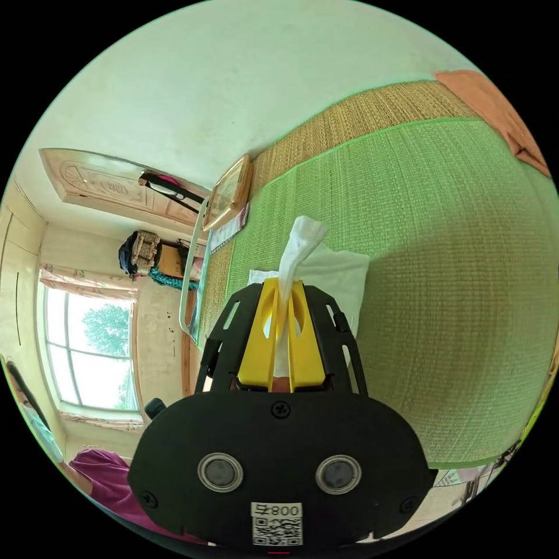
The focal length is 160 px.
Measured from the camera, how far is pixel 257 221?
0.559 meters

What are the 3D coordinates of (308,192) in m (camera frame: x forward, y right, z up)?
(0.406, 0.074, 0.253)

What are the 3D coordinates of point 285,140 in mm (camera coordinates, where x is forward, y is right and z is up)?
(522, 18, 594)

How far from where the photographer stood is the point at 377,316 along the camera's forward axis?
0.250m

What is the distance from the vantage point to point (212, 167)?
744 millimetres

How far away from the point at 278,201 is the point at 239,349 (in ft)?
1.713

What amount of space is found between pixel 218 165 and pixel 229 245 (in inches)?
20.13

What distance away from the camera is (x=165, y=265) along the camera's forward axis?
1.808 m

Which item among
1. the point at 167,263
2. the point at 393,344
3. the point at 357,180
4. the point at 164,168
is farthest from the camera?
the point at 167,263

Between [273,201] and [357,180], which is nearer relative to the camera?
[357,180]

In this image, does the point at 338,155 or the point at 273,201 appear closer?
the point at 338,155

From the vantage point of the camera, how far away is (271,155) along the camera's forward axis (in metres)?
0.578

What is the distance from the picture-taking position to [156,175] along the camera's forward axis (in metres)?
0.730

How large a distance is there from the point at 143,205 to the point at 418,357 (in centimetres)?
204.8

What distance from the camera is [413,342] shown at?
0.654 ft

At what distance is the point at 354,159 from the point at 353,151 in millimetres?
33

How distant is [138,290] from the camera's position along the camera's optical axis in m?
1.952

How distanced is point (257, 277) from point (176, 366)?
9.867 feet

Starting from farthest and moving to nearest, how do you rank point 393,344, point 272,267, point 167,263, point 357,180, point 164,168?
point 167,263 → point 164,168 → point 272,267 → point 357,180 → point 393,344

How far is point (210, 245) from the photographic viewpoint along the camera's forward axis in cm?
83.3

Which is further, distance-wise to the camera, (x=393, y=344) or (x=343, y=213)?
(x=343, y=213)

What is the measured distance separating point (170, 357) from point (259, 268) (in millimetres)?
2910

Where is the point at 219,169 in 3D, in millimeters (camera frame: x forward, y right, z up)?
(765, -357, 658)
